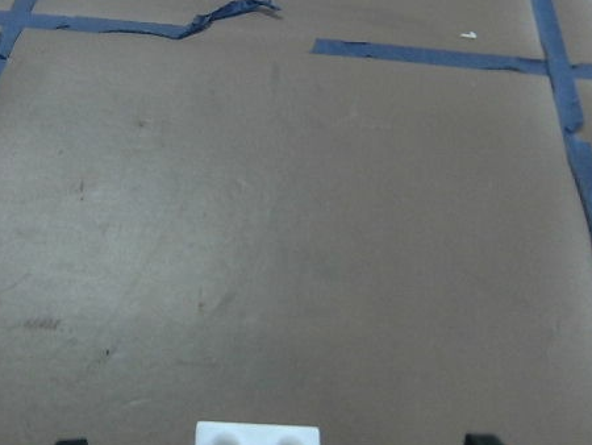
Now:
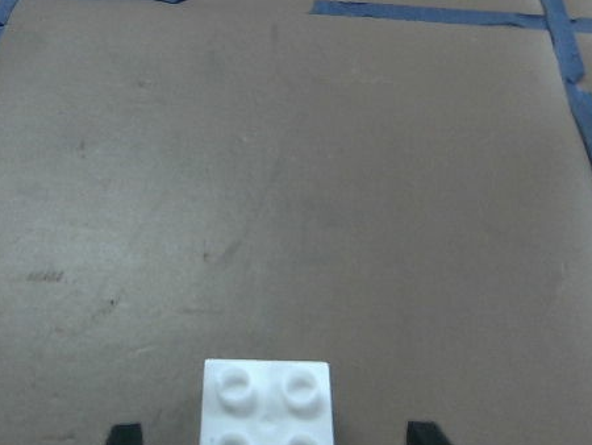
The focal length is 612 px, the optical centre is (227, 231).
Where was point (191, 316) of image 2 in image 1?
[185, 368]
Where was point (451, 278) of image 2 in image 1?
[444, 334]
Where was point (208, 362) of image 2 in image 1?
[200, 425]
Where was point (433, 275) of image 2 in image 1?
[426, 331]
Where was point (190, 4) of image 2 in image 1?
[191, 40]
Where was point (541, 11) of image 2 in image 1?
[542, 55]
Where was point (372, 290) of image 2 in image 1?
[365, 345]
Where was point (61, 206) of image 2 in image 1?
[59, 250]
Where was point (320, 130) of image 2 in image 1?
[318, 177]
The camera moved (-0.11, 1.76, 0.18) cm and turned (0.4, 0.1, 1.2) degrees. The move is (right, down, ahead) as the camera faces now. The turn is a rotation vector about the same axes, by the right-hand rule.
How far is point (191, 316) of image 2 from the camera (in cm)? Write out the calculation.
In image 1: (185, 368)
Lens distortion: small
Corrected for the turn = (185, 368) rotated by (-0.4, -0.1, -1.2) degrees = (187, 373)
Disparity in y = 373 − 316 = 57 px
Pixels from centre = 373 − 231 = 142 px
Depth = (focal length × move down − pixels from centre × move ahead) ÷ disparity = (612 × 1.76 − 142 × 0.18) ÷ 57 = (1077.12 − 25.56) ÷ 57 = 1051.56 ÷ 57 = 18.4 cm
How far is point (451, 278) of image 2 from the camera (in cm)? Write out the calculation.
In image 1: (444, 334)
Lens distortion: small
Corrected for the turn = (444, 334) rotated by (-0.4, -0.1, -1.2) degrees = (445, 334)
Disparity in y = 334 − 278 = 56 px
Pixels from centre = 334 − 231 = 103 px
Depth = (focal length × move down − pixels from centre × move ahead) ÷ disparity = (612 × 1.76 − 103 × 0.18) ÷ 56 = (1077.12 − 18.54) ÷ 56 = 1058.58 ÷ 56 = 18.9 cm
